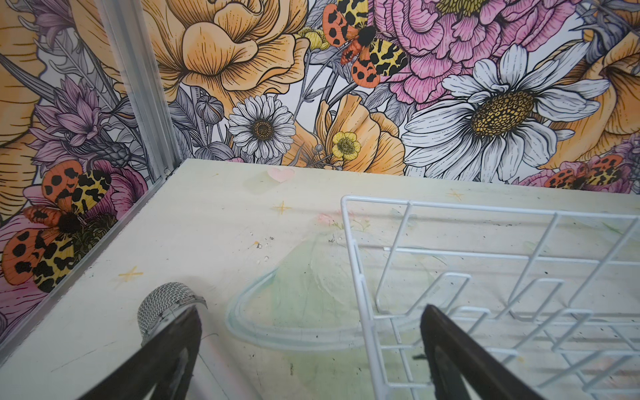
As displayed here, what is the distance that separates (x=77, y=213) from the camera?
0.294m

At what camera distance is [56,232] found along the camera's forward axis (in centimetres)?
27.0

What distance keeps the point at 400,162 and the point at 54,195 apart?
53.7 cm

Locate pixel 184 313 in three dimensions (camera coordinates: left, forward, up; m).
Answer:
(0.050, 0.088, -0.044)

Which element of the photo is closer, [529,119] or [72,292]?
[72,292]

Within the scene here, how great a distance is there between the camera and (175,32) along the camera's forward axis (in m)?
0.355

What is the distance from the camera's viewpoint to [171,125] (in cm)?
43.3

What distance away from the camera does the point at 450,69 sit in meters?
0.379

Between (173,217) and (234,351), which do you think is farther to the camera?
(173,217)

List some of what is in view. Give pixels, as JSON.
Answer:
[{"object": "grey mesh metal cylinder", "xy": [162, 305]}]

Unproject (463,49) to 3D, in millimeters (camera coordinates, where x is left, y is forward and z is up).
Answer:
(-247, 364, 217)

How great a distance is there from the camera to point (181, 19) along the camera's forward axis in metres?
0.346

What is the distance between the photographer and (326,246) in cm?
30.0

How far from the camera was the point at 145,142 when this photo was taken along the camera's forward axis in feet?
1.338

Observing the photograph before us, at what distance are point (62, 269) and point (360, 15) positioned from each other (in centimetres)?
52.0

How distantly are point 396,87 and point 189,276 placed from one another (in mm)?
413

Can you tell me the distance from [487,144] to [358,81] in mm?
292

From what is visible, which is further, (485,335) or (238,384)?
(485,335)
